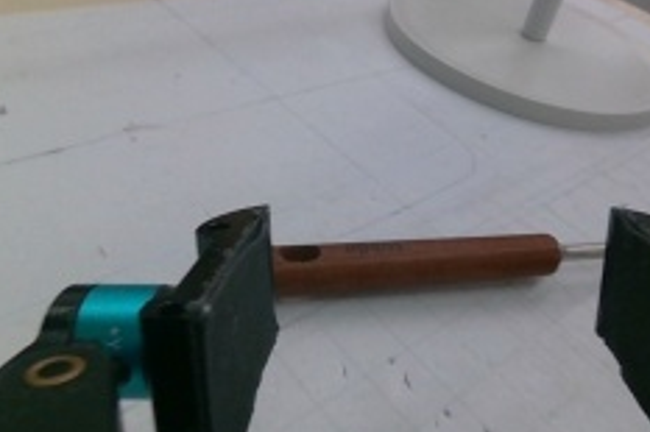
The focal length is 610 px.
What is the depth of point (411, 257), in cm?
22.1
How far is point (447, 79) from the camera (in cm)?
36.7
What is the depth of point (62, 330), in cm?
7.8
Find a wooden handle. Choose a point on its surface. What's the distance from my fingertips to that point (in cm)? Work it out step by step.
Where the fingertips would meet: pixel (431, 262), depth ≈ 11.4 cm
Wooden handle: pixel (403, 263), depth ≈ 22.0 cm
Ahead = object depth - fingertip depth = 22.0 - 11.4 = 10.6 cm
Right of the fingertips ≈ -0.1 cm
Down from the fingertips ≈ 0.7 cm
Straight-line distance = √(ahead² + right² + down²) = √(10.6² + (-0.1)² + 0.7²) = 10.6 cm
